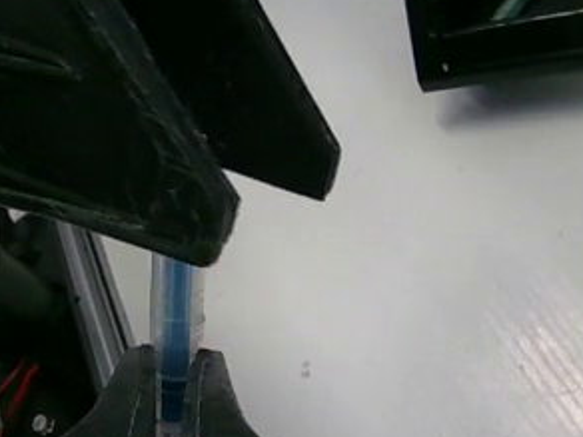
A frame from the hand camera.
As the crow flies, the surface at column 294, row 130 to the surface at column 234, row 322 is 264 millimeters.
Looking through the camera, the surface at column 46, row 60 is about 125 millimeters away.
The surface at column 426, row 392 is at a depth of 346 millimeters.
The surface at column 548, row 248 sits 358 millimeters from the camera.
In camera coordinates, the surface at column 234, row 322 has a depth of 421 millimeters.
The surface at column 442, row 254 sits 381 millimeters from the camera.
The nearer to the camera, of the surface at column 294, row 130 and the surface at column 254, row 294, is the surface at column 294, row 130.
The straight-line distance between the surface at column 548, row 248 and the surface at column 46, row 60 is 281 millimeters.
